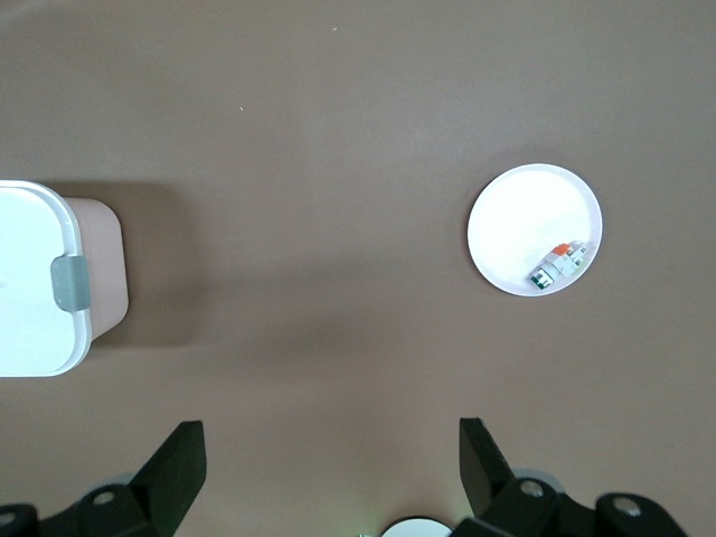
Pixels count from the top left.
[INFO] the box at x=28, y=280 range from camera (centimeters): 50
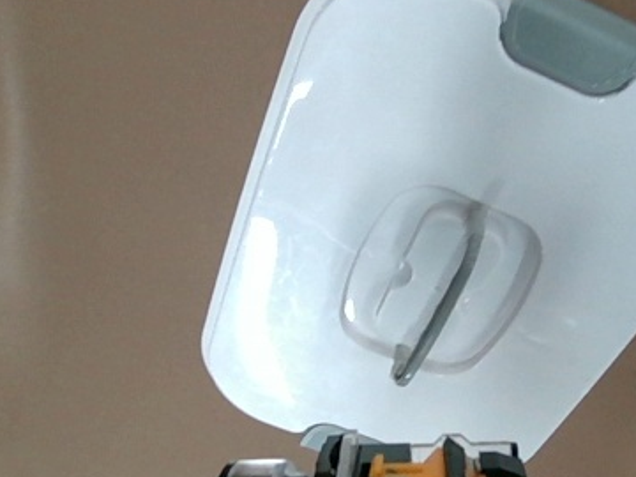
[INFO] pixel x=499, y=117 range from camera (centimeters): 32
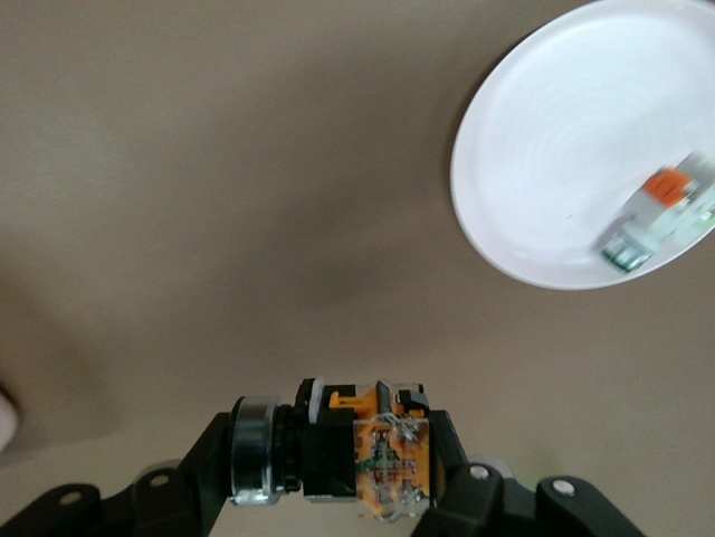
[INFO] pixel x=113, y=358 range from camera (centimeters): 43
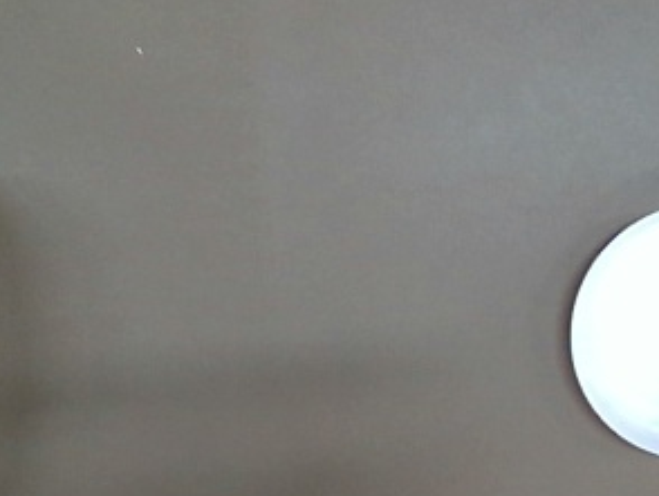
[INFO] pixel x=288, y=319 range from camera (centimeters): 64
